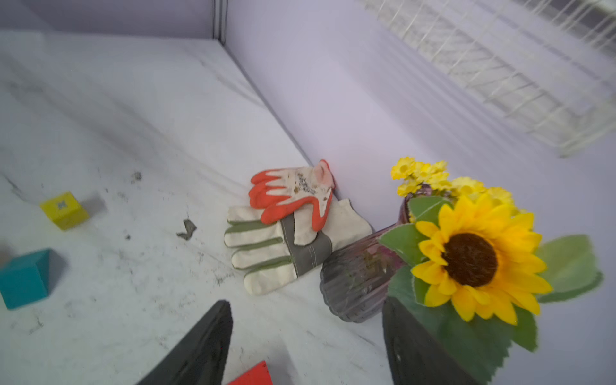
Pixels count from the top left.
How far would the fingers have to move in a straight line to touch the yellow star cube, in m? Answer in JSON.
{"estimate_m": 0.35}
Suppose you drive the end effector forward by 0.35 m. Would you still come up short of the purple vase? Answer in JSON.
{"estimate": false}
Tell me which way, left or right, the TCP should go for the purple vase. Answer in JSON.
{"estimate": "right"}
